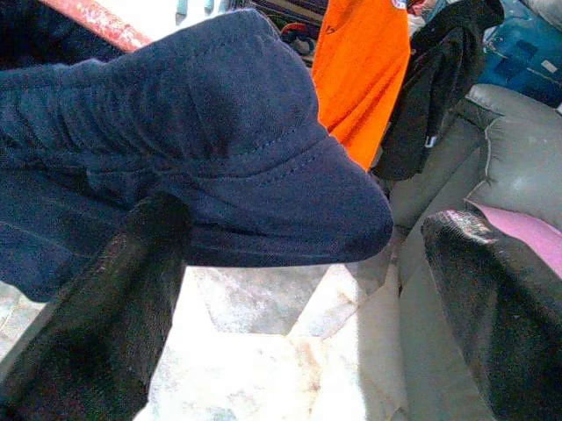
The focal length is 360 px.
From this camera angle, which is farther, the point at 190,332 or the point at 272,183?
the point at 190,332

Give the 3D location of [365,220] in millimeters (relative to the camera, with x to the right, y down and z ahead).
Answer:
(24, 4, 101)

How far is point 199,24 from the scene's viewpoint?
7.6 centimetres

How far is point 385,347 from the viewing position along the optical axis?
926 millimetres

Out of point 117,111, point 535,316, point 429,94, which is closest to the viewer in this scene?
point 535,316

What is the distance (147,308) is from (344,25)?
2.468ft

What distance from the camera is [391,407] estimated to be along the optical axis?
2.742ft

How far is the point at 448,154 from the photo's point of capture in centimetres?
94.0

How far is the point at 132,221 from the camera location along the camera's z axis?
7.8cm

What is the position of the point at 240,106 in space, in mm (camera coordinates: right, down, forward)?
(-9, -22, 79)

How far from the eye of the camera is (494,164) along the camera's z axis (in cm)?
74.8

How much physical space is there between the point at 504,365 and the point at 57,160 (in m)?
0.122

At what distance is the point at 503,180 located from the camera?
73.1 centimetres

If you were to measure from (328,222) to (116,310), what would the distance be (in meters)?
0.059

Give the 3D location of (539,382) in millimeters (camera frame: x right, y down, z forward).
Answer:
(44, 30, 60)

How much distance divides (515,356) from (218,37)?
0.281 ft

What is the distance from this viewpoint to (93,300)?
6.0cm

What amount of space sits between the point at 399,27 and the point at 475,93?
398 millimetres

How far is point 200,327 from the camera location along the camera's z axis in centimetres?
82.2

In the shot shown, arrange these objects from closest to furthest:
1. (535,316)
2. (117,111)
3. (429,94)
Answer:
(535,316), (117,111), (429,94)

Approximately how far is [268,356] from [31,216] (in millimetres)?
795

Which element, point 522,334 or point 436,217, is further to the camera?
point 436,217

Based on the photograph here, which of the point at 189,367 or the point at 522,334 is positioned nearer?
the point at 522,334
